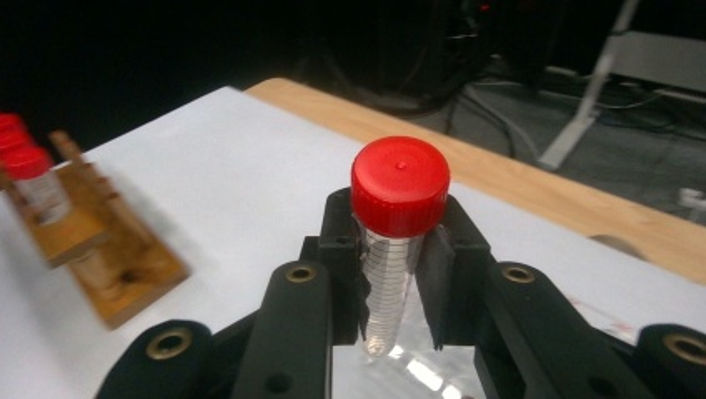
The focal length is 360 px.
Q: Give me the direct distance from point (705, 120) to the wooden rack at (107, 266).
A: 2075 millimeters
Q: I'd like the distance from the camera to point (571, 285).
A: 279 millimeters
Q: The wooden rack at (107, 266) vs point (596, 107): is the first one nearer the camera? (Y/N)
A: Y
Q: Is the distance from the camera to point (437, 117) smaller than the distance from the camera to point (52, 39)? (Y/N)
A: N
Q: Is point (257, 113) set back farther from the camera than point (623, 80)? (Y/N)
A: N
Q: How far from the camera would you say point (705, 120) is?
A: 1486 millimeters
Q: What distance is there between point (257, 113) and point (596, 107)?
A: 1673 millimeters
